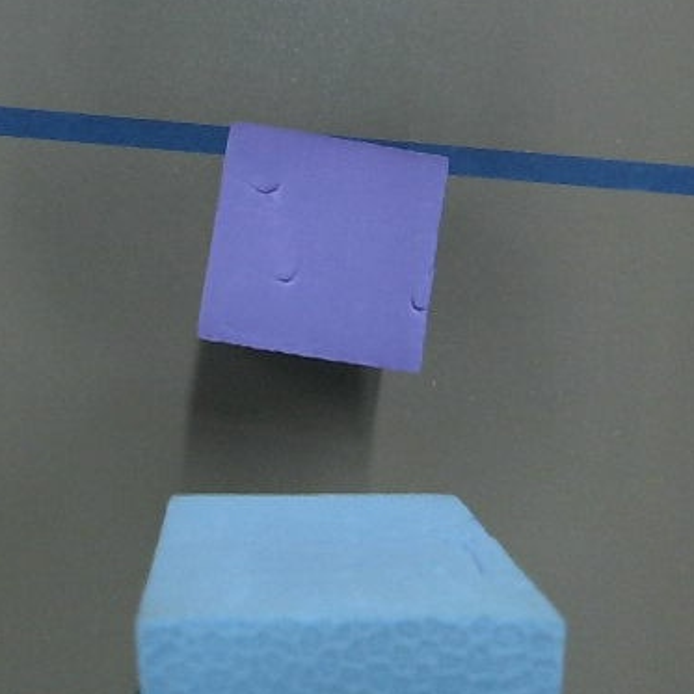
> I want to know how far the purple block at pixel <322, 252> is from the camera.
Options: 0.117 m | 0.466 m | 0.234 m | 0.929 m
0.234 m
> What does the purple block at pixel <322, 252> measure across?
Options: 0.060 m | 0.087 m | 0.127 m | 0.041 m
0.060 m
